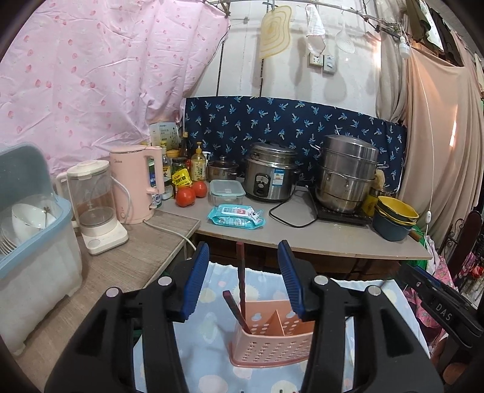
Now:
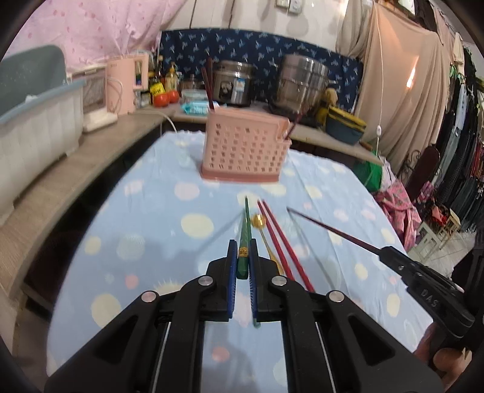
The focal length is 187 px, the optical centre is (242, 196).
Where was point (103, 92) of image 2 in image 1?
[108, 199]
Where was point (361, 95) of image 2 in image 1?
[406, 169]
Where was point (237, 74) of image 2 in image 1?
[275, 164]
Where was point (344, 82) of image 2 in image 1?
[389, 156]
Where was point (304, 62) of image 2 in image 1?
[351, 147]
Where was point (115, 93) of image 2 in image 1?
[124, 198]
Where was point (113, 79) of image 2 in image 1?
[118, 183]
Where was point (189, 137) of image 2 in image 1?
[217, 278]
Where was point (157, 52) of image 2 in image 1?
[183, 123]
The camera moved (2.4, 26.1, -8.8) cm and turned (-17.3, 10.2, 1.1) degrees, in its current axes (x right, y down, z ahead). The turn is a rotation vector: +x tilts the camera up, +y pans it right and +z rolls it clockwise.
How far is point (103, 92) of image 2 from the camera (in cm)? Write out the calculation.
In image 1: (108, 199)
Lens distortion: too large to triangulate
Estimated depth ≈ 44.1 cm
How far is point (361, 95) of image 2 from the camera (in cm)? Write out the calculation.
In image 1: (406, 169)
Lens distortion: too large to triangulate
Estimated depth ≈ 95.5 cm
